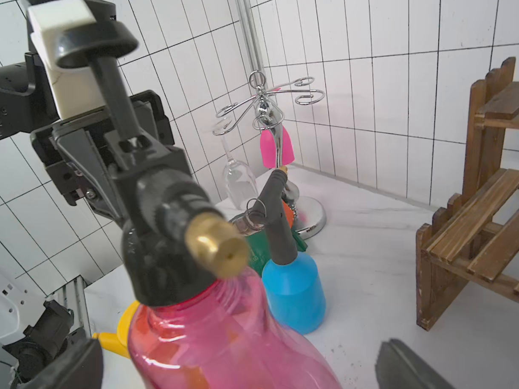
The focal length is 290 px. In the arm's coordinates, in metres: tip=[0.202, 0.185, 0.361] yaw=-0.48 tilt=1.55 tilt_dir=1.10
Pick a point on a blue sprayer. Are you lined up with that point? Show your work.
Blue sprayer: at (295, 293)
Where the gripper would land if lowered vertically: below the image
Offset right in the image: about 0.015 m
Offset up in the image: about 0.253 m
Image right, in the arm's axes = (cos(yaw), sin(yaw)) = (cos(-0.48), sin(-0.48)) = (0.887, -0.462)
Image up, in the arm's axes = (-sin(yaw), cos(yaw)) = (0.462, 0.887)
Move = offset right * image right + offset up * image up = 0.015 * (0.887, -0.462) + 0.253 * (0.462, 0.887) = (0.130, 0.217) m
Target = tip + move = (0.202, 0.185) + (0.130, 0.217) = (0.332, 0.402) m
Distance to move = sqrt(0.130^2 + 0.217^2) = 0.253 m
Lined up (within 0.02 m)? 0.253 >= 0.02, so no
